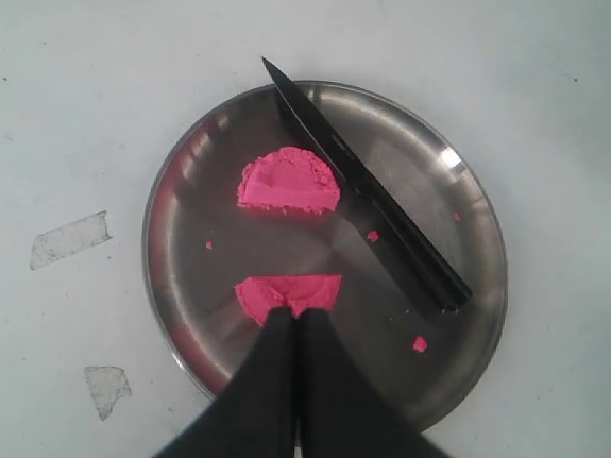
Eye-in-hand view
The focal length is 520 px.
Measure how far the knife at (367, 193) and the spot at (462, 240) are from each other. I need it in cm. -> 8.4
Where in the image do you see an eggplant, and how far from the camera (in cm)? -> can't see any eggplant
